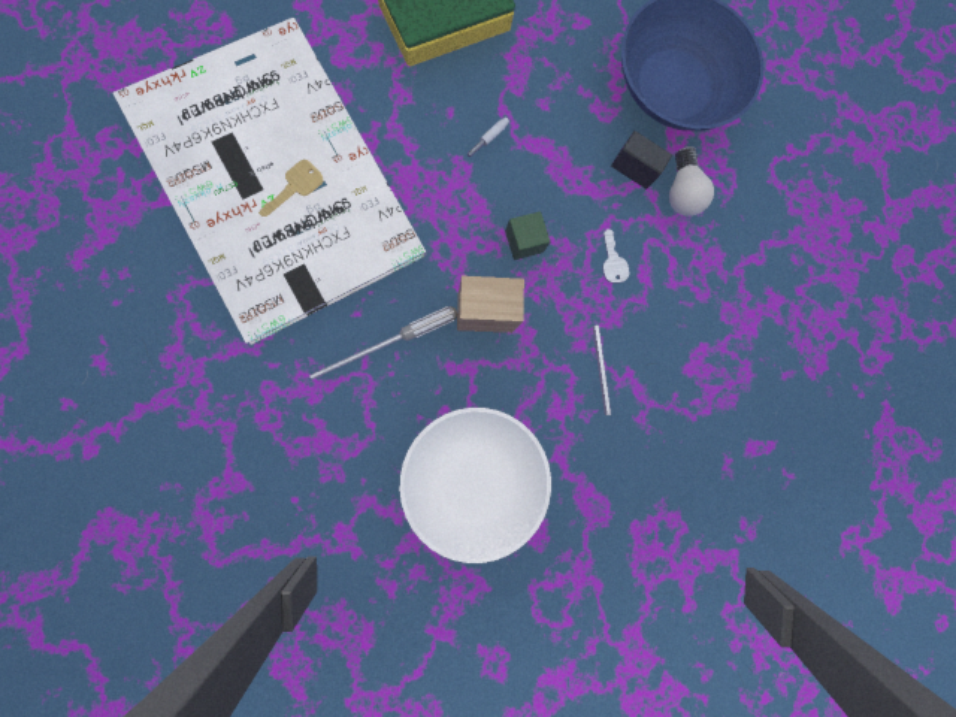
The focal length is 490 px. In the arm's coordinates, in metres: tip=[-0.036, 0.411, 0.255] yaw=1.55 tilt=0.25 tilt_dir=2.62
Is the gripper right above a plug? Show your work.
Plug: at (490, 135)
Spot straight below the gripper: (464, 470)
Gap right in the picture ≈ 0.016 m
Gap up in the picture ≈ 0.274 m
Picture right, in the arm's axes = (cos(yaw), sin(yaw)) = (cos(1.55), sin(1.55)) = (0.021, 1.000)
Picture up, in the arm's axes = (-sin(yaw), cos(yaw)) = (-1.000, 0.021)
Move = gap right · picture right + gap up · picture up = 0.016 · (0.021, 1.000) + 0.274 · (-1.000, 0.021) = (-0.274, 0.022) m
New position = tip + move = (-0.036, 0.411) + (-0.274, 0.022) = (-0.310, 0.433) m
Distance to move = √((-0.274)² + 0.022²) = 0.275 m
Lined up (within 0.02 m)? 0.275 ≥ 0.02, so no
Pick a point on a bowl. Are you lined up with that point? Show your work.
Bowl: at (475, 484)
Spot straight below the gripper: (464, 470)
Gap right in the picture ≈ 0.009 m
Gap up in the picture ≈ -0.010 m
Picture right, in the arm's axes = (cos(yaw), sin(yaw)) = (cos(1.55), sin(1.55)) = (0.021, 1.000)
Picture up, in the arm's axes = (-sin(yaw), cos(yaw)) = (-1.000, 0.021)
Move = gap right · picture right + gap up · picture up = 0.009 · (0.021, 1.000) + (-0.010) · (-1.000, 0.021) = (0.010, 0.009) m
New position = tip + move = (-0.036, 0.411) + (0.010, 0.009) = (-0.026, 0.420) m
Distance to move = √(0.010² + 0.009²) = 0.013 m
Lined up (within 0.02 m)? 0.013 < 0.02, so yes
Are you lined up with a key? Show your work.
Key: at (614, 262)
Spot straight below the gripper: (464, 470)
Gap right in the picture ≈ 0.122 m
Gap up in the picture ≈ 0.173 m
Picture right, in the arm's axes = (cos(yaw), sin(yaw)) = (cos(1.55), sin(1.55)) = (0.021, 1.000)
Picture up, in the arm's axes = (-sin(yaw), cos(yaw)) = (-1.000, 0.021)
Move = gap right · picture right + gap up · picture up = 0.122 · (0.021, 1.000) + 0.173 · (-1.000, 0.021) = (-0.170, 0.126) m
New position = tip + move = (-0.036, 0.411) + (-0.170, 0.126) = (-0.206, 0.537) m
Distance to move = √((-0.170)² + 0.126²) = 0.212 m
Lined up (within 0.02 m)? 0.212 ≥ 0.02, so no
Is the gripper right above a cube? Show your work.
Cube: at (528, 235)
Spot straight below the gripper: (464, 470)
Gap right in the picture ≈ 0.044 m
Gap up in the picture ≈ 0.183 m
Picture right, in the arm's axes = (cos(yaw), sin(yaw)) = (cos(1.55), sin(1.55)) = (0.021, 1.000)
Picture up, in the arm's axes = (-sin(yaw), cos(yaw)) = (-1.000, 0.021)
Move = gap right · picture right + gap up · picture up = 0.044 · (0.021, 1.000) + 0.183 · (-1.000, 0.021) = (-0.182, 0.048) m
New position = tip + move = (-0.036, 0.411) + (-0.182, 0.048) = (-0.218, 0.459) m
Distance to move = √((-0.182)² + 0.048²) = 0.188 m
Lined up (within 0.02 m)? 0.188 ≥ 0.02, so no
